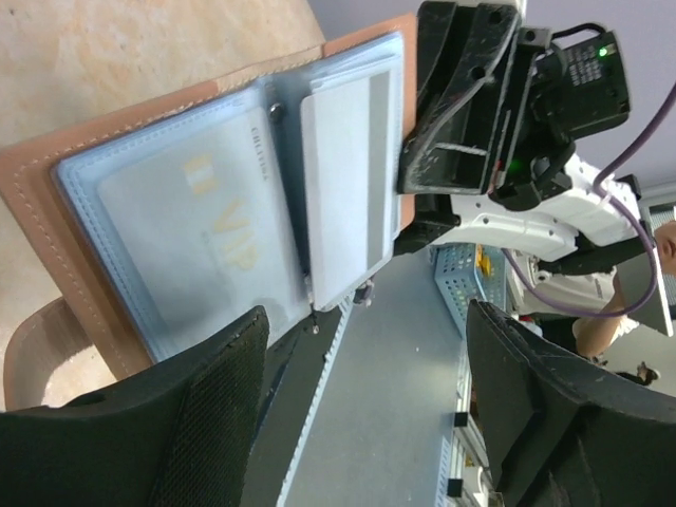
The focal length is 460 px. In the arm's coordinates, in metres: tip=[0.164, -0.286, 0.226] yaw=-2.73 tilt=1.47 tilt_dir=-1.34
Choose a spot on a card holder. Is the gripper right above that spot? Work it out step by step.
Card holder: at (212, 200)
Going straight down, the gripper lands at: (25, 382)
Gap right in the picture ≈ -0.052 m, after correcting for the viewing angle (in raw pixels, the point is right of the landing spot)
Gap up in the picture ≈ 0.021 m
Picture right, in the arm's axes = (cos(yaw), sin(yaw)) = (cos(-2.73), sin(-2.73)) = (-0.916, -0.400)
Picture up, in the arm's axes = (-sin(yaw), cos(yaw)) = (0.400, -0.916)
Move = gap right × picture right + gap up × picture up = -0.052 × (-0.916, -0.400) + 0.021 × (0.400, -0.916) = (0.056, 0.002) m
Target = tip + move = (0.164, -0.286) + (0.056, 0.002) = (0.220, -0.284) m
Length of the move = √(0.056² + 0.002²) = 0.056 m
Lined up (within 0.02 m)? 0.056 ≥ 0.02, so no
